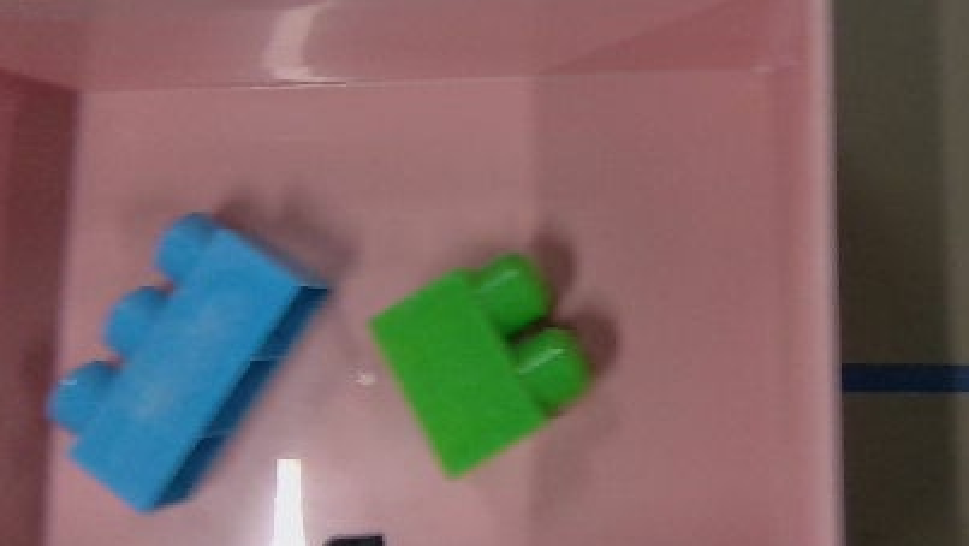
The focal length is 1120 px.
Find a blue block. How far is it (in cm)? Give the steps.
Position in the image: (205, 342)
Opposite edges: (97, 478), (255, 246)
Size in pixels = sqrt((255 - 97)**2 + (478 - 246)**2) = 281 px
True size ~ 9.7 cm
Distance from the camera = focal length * true size / size in pixels = 1120 * 9.7 / 281 = 38.7 cm
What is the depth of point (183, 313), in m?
0.394
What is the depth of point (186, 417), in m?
0.389
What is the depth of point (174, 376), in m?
0.391
